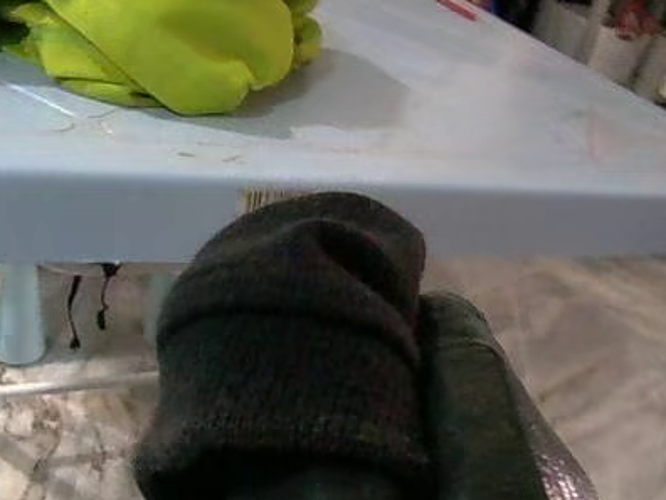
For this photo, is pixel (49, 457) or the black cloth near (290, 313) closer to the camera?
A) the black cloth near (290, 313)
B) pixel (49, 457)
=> A
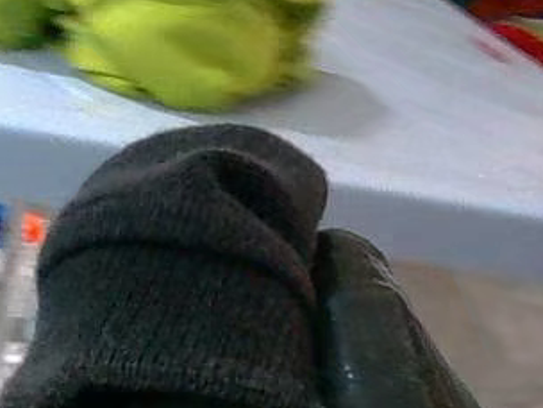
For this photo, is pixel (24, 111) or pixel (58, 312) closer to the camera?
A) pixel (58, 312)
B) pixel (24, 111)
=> A
